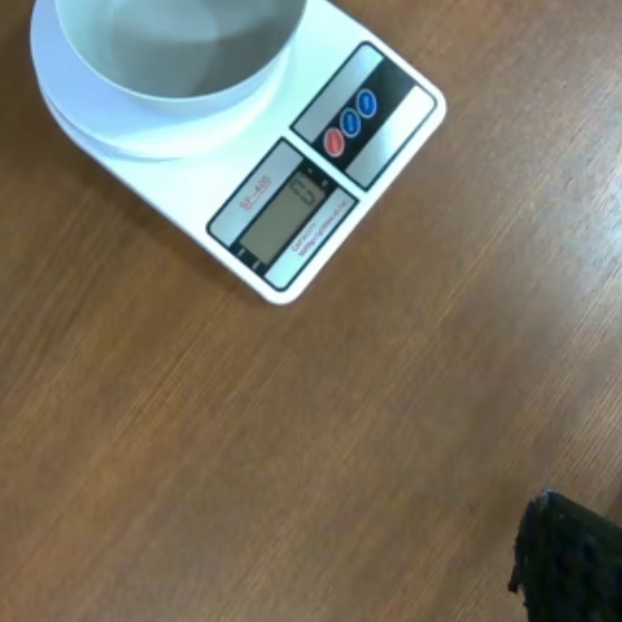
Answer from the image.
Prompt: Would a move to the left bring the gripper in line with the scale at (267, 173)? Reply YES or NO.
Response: NO

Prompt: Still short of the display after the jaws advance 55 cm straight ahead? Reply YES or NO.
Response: NO

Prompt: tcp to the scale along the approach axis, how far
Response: ~26.6 cm

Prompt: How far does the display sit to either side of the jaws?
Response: right by 1.7 cm

